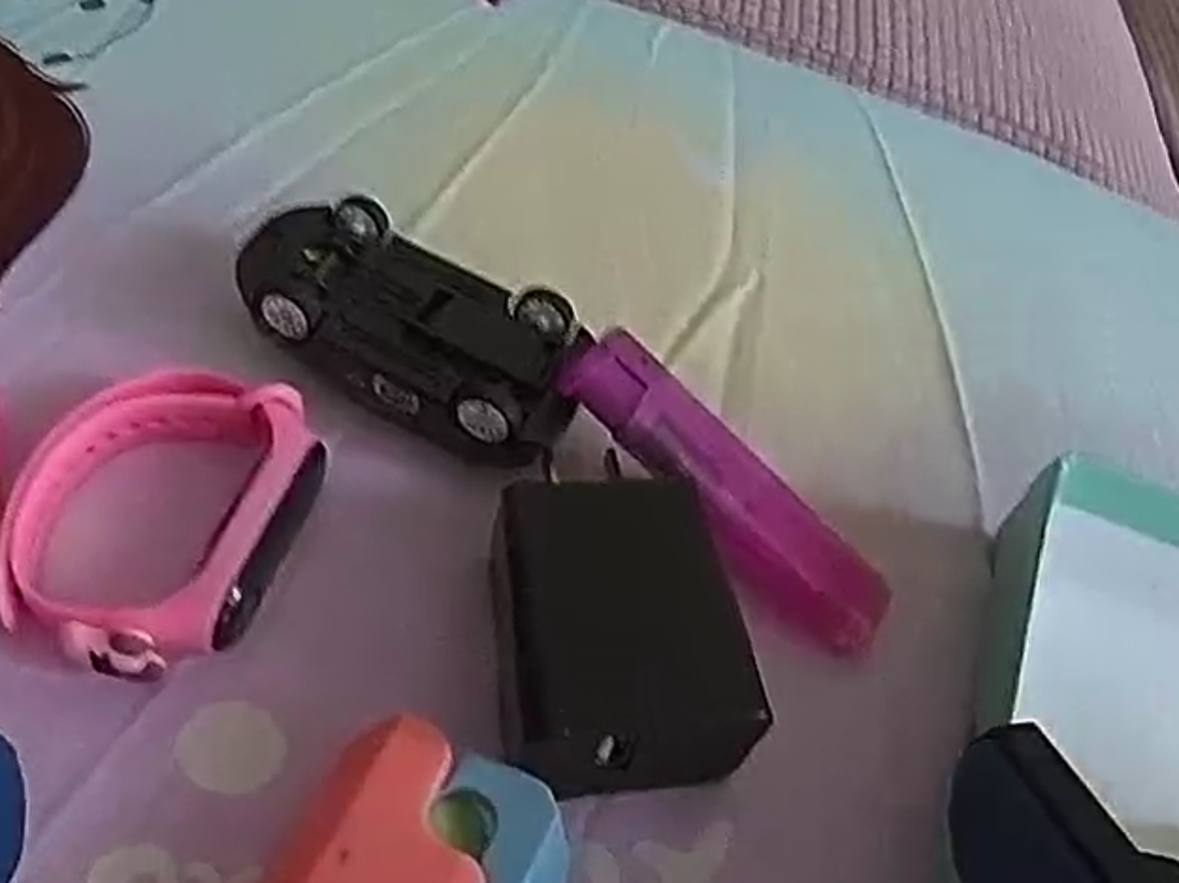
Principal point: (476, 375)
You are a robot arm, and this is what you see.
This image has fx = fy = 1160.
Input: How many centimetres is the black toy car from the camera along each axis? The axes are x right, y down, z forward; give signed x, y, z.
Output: [-1.0, -1.3, 22.5]
